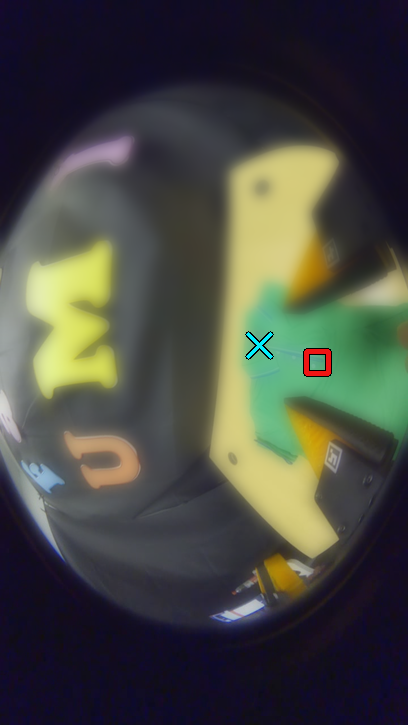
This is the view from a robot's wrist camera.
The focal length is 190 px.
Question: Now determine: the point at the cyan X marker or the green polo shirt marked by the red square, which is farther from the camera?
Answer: The point at the cyan X marker.

